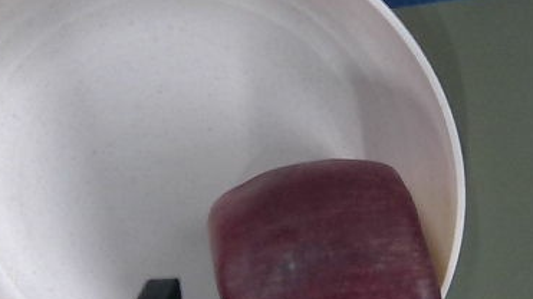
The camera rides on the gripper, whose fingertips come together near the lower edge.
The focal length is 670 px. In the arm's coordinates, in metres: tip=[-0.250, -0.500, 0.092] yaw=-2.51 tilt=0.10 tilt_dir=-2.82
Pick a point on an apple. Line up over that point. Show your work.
Apple: pixel (326, 278)
Where the gripper would land: (370, 254)
Error right in the picture: about -0.012 m
Error up in the picture: about -0.005 m
Picture right, in the arm's axes = (cos(yaw), sin(yaw)) = (cos(-2.51), sin(-2.51)) = (-0.807, -0.590)
Picture up, in the arm's axes = (-sin(yaw), cos(yaw)) = (0.590, -0.807)
Move = error right * picture right + error up * picture up = -0.012 * (-0.807, -0.590) + (-0.005) * (0.590, -0.807) = (0.007, 0.011) m
Target = tip + move = (-0.250, -0.500) + (0.007, 0.011) = (-0.243, -0.489) m
Length of the move = sqrt(0.007^2 + 0.011^2) = 0.013 m
Lined up to begin with (within 0.02 m)? 0.013 < 0.02, so yes
